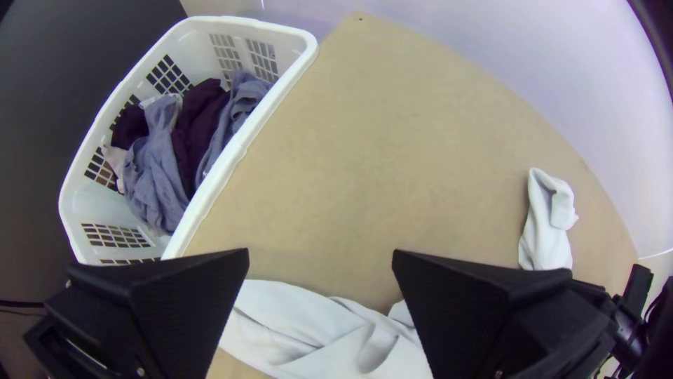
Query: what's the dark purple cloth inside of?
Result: a white plastic basket
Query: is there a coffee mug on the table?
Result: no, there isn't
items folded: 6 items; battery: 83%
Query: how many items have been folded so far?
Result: 6 items have been folded so far.
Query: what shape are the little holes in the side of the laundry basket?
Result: roughly rectangular
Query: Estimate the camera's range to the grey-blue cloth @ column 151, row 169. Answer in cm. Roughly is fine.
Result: 34
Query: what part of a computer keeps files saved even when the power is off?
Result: the storage drive
